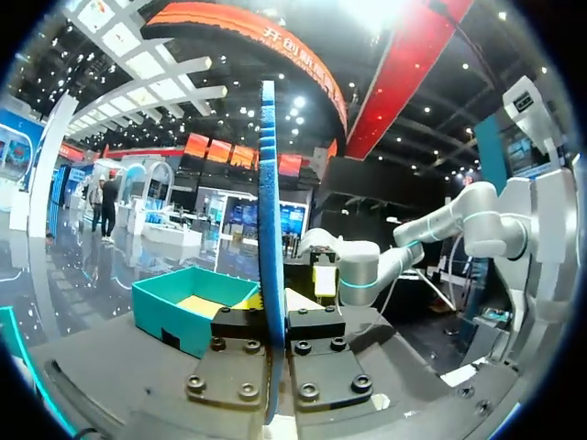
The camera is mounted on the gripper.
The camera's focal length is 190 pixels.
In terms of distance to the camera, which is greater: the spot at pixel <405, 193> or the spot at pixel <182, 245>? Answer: spot at pixel <182, 245>
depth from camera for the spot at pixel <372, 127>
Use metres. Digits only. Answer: 4.13
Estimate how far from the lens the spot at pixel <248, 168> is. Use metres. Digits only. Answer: 6.12
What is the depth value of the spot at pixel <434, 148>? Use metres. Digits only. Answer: 4.61
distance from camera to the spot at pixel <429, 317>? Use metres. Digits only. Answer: 2.14
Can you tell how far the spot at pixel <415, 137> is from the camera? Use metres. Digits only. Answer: 4.51
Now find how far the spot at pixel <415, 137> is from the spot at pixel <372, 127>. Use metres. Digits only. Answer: 1.78
